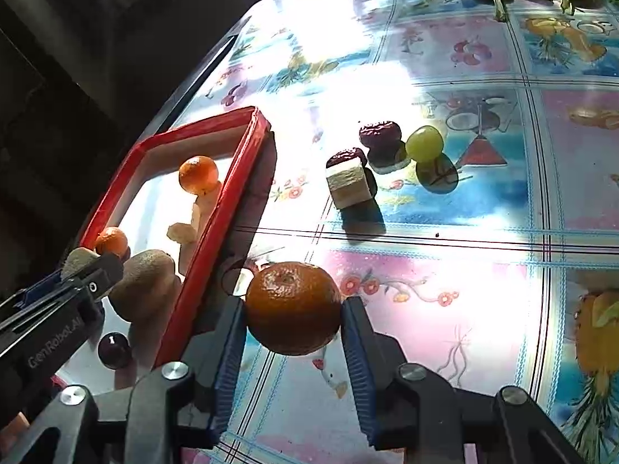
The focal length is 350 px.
Query: Packing a shelf left to right in the order shown in the photo, does the brown fruit at 293,303 go in after or before the green grape at 424,144?
Result: Before
Query: Suppose a camera move to centre the green grape at 424,144 is too small. Which side of centre will the green grape at 424,144 still be on, right or left?
Result: Right
Query: Consider two claims. First: the brown fruit at 293,303 is farther from the lens than the green grape at 424,144. Second: the green grape at 424,144 is farther from the lens than the brown fruit at 293,303. Which one is wrong, the first claim or the second claim?
Result: The first claim
